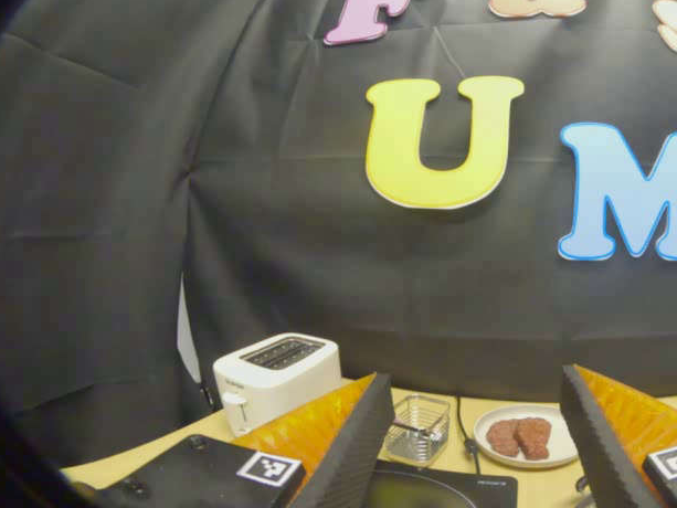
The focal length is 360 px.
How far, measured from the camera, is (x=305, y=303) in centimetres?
82.0

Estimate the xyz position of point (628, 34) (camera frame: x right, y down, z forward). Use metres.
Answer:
(0.645, -0.619, 0.474)

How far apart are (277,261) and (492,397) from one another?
589 millimetres

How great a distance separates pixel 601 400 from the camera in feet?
0.30

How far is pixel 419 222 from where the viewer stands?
0.70 m

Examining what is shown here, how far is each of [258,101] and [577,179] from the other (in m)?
0.85

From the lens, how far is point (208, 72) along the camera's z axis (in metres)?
0.90

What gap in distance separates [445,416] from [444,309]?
26.3 centimetres

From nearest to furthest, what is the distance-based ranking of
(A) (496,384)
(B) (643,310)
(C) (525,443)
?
(C) (525,443), (B) (643,310), (A) (496,384)

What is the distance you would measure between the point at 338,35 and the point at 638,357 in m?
1.19

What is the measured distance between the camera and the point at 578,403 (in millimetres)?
99

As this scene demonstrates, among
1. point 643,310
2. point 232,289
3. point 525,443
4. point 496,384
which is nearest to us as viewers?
point 525,443

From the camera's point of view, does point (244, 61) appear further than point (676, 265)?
Yes

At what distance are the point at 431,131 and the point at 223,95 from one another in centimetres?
65.4

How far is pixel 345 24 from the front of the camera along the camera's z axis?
0.83 metres

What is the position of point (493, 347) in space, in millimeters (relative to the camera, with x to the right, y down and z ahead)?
(296, 222, 641)

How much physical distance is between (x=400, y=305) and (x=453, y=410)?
0.27 meters

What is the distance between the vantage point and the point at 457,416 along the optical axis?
57.9 centimetres

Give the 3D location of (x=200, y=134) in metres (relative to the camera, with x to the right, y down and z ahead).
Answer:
(-0.432, -0.366, 0.932)

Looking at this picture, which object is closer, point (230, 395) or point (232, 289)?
point (230, 395)

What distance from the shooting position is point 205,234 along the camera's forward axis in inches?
36.60

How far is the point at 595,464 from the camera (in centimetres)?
6.9

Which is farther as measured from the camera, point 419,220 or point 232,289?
point 232,289
